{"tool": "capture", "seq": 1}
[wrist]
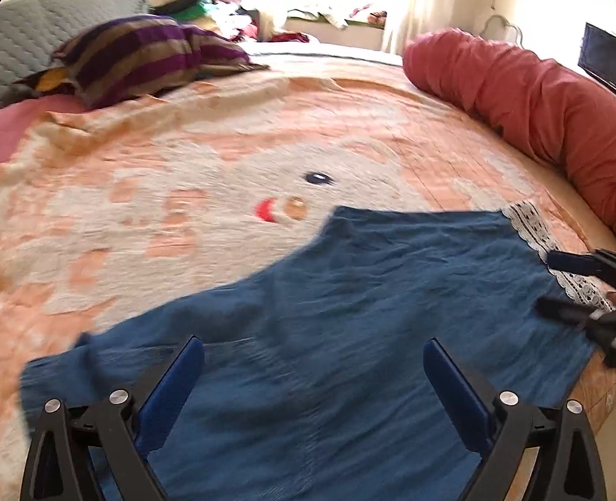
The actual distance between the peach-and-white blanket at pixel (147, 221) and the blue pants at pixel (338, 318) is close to 22 centimeters.
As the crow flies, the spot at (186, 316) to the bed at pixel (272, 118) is 39 centimeters.
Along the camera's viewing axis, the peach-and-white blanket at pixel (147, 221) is 25 centimeters out.
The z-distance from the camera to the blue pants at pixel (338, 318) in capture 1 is 18 centimeters.
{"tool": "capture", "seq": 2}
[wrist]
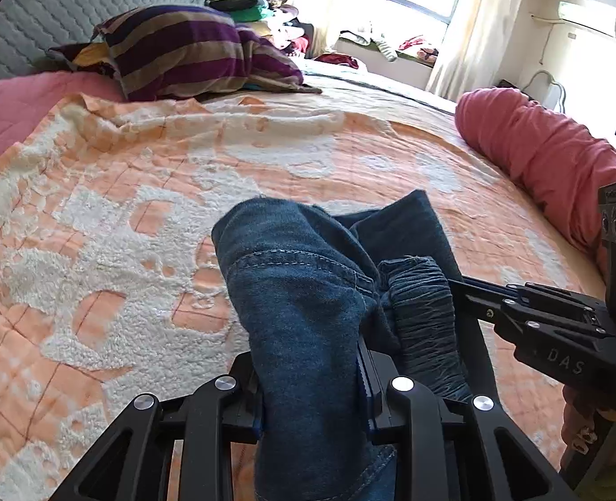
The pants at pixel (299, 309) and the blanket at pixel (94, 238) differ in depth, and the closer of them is the pants.
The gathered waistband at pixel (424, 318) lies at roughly 13 centimeters from the camera.
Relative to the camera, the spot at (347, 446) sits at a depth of 8 centimeters.
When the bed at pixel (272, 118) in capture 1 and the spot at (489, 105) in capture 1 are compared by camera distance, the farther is the spot at (489, 105) in capture 1.
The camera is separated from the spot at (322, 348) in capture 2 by 9 centimeters.
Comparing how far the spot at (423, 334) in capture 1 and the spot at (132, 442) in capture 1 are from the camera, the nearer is the spot at (132, 442) in capture 1.
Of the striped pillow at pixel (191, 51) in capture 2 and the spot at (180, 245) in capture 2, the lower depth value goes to the spot at (180, 245) in capture 2.
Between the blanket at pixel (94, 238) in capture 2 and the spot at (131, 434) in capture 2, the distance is 26 centimeters.
